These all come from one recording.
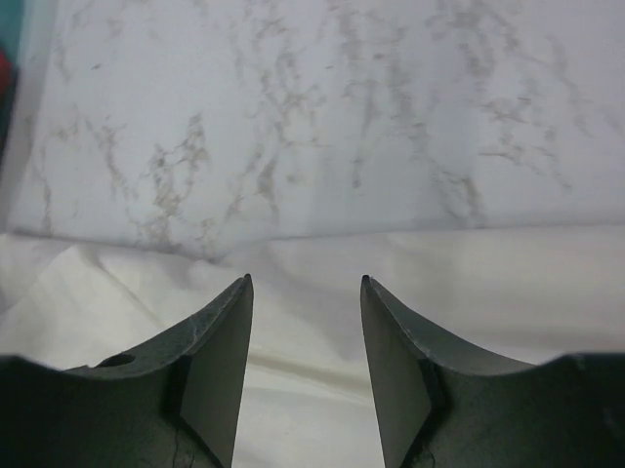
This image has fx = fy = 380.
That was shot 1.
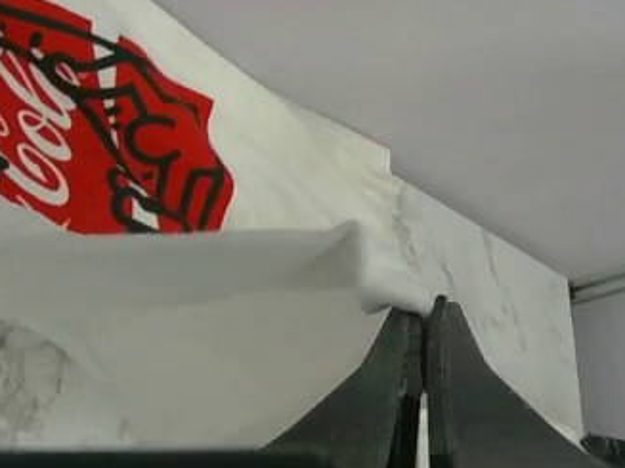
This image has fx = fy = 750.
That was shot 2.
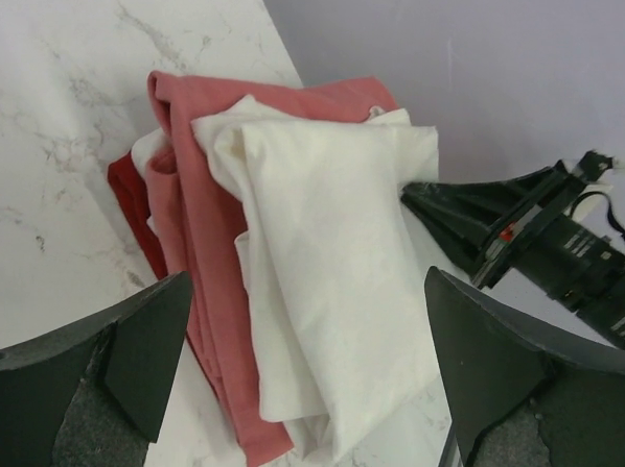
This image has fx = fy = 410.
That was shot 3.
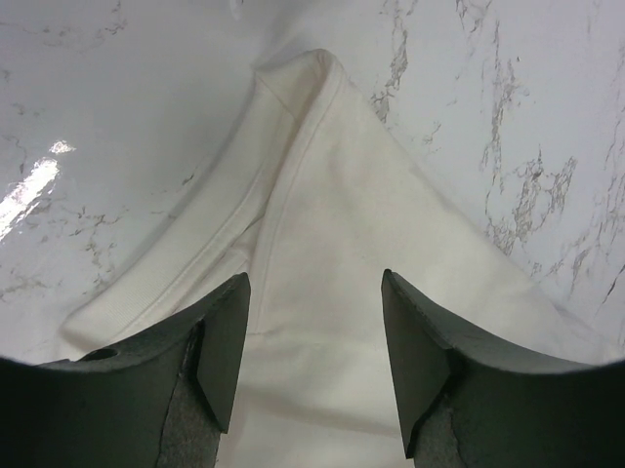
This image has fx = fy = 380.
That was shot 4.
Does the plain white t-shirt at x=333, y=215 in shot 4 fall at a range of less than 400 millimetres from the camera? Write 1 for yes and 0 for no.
1
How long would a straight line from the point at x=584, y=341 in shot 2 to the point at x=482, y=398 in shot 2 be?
approximately 989 millimetres
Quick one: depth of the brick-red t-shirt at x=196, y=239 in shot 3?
approximately 227 millimetres
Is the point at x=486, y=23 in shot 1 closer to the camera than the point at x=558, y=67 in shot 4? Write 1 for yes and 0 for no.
1
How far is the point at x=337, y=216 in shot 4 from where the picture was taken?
approximately 209 millimetres
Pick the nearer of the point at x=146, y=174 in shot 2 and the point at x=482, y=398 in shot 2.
the point at x=482, y=398 in shot 2
